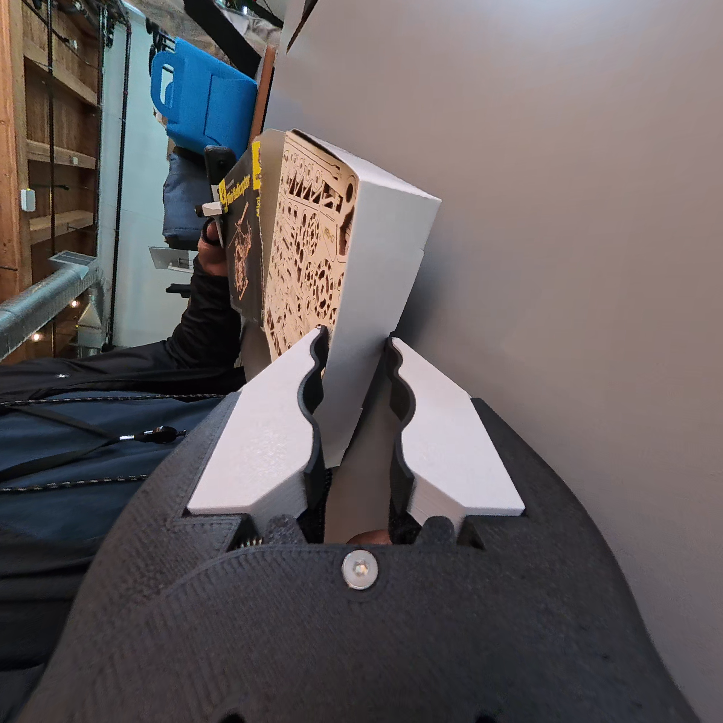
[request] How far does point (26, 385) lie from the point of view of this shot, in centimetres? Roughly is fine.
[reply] 46cm
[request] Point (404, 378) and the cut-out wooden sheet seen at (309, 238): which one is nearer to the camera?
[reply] point (404, 378)
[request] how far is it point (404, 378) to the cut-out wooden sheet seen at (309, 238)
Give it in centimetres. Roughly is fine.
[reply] 10cm
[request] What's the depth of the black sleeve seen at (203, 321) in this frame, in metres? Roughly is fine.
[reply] 0.59m
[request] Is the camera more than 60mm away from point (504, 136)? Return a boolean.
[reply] true
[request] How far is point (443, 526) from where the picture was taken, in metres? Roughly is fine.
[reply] 0.06m
